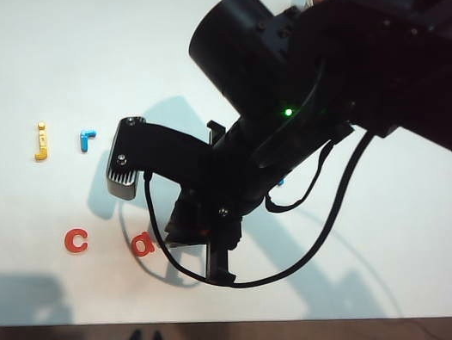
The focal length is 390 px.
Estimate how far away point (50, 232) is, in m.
0.395
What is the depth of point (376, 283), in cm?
47.1
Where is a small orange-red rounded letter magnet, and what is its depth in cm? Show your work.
Position in the image: (147, 248)
Opposite edges: (132, 249), (151, 240)
Apparent span = sqrt((151 - 132)^2 + (249 - 240)^2) = 21 px
Physical span ≈ 2.2 cm
Depth = focal length * physical span / apparent span = 390 * 2.2 / 21 = 40.9 cm
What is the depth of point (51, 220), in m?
0.399
